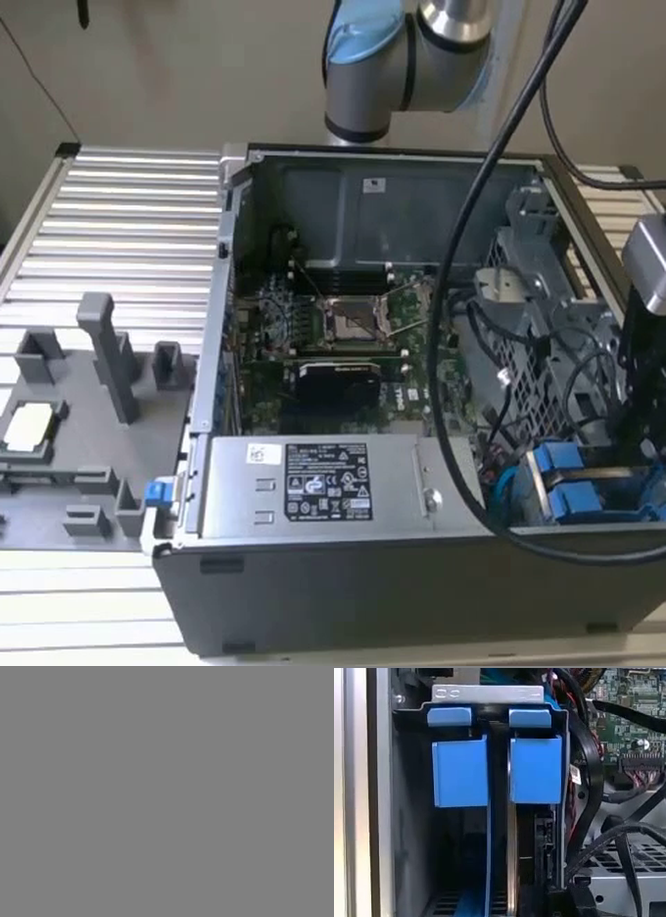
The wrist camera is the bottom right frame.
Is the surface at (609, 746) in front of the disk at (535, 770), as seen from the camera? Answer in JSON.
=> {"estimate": false}
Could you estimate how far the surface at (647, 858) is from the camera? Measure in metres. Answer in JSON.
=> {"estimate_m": 0.255}
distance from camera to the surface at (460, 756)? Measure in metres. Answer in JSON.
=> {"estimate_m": 0.153}
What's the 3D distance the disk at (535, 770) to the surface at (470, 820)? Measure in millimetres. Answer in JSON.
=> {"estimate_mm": 154}
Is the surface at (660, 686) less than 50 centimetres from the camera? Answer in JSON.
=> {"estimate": true}
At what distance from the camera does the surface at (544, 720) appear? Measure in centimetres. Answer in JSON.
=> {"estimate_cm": 14.9}
